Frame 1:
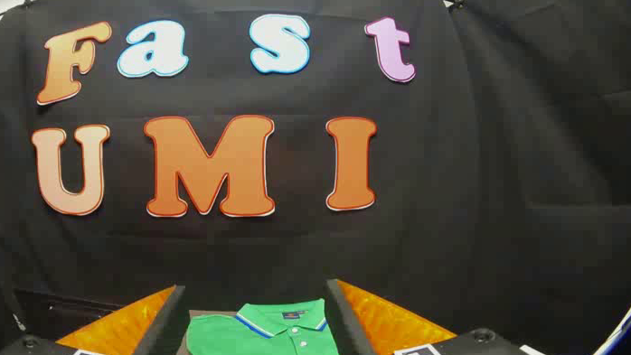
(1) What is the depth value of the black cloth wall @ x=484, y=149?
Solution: Roughly 1.002 meters.
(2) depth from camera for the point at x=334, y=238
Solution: Depth: 0.876 meters.
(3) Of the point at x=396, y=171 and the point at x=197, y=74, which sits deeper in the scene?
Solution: I think the point at x=396, y=171.
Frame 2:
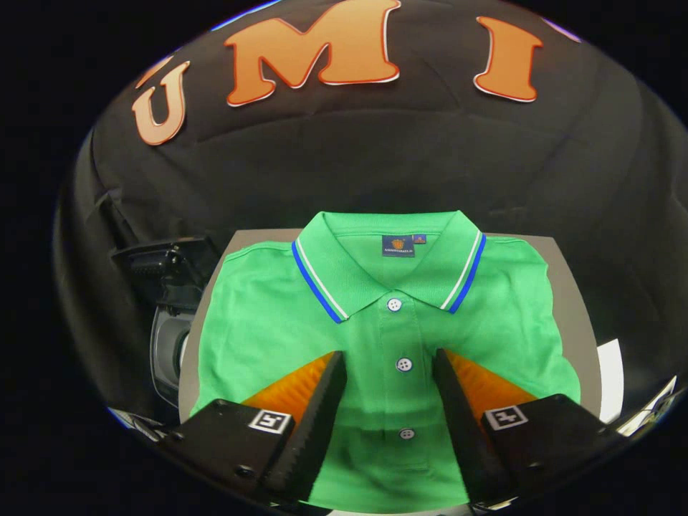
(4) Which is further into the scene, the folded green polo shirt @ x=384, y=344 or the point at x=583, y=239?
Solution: The point at x=583, y=239.
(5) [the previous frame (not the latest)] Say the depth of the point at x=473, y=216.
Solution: Around 1.017 meters.
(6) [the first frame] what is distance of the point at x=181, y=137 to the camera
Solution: It's roughly 0.731 meters from the lens.
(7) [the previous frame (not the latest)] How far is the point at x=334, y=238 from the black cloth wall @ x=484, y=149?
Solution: About 0.706 meters apart.
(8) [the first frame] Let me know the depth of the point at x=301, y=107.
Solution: It's 0.826 meters away.
